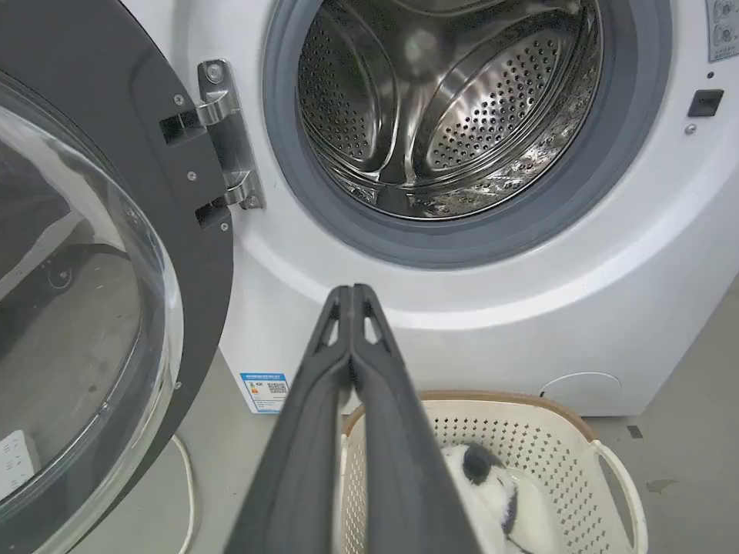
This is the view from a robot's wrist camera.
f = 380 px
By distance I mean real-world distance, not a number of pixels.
measured distance the spot at column 331, row 49 to the spot at column 300, row 142: 123 millimetres.
distance camera to the spot at column 322, row 103: 410 millimetres.
the spot at column 229, row 108 depth (from camera): 321 millimetres.
depth reading for the spot at column 140, row 65: 237 millimetres.
